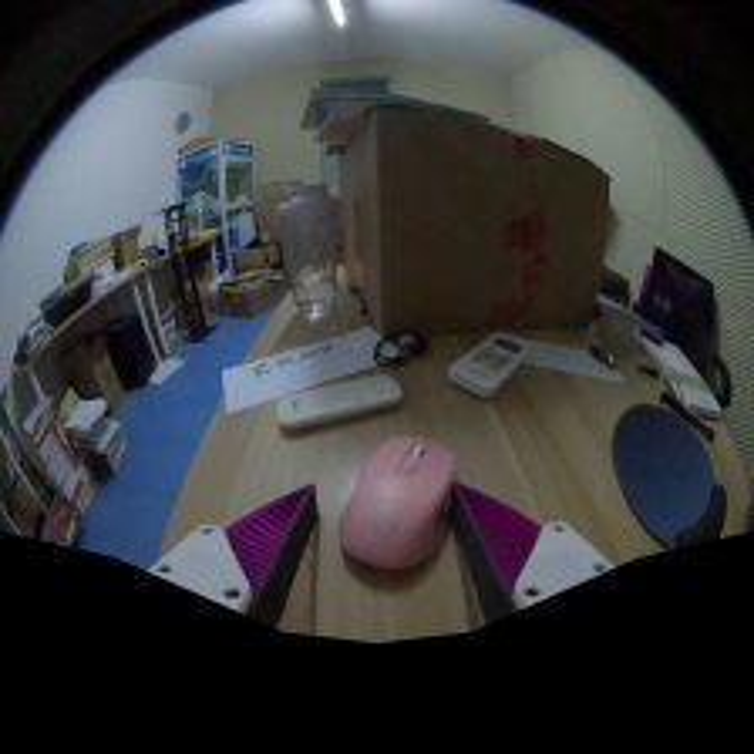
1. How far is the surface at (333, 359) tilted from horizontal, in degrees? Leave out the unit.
0
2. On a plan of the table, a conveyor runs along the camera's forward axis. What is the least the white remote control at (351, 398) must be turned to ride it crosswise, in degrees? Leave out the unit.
15
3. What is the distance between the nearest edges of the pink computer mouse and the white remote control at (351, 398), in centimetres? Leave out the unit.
8.5
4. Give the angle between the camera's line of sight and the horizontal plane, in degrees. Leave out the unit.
35
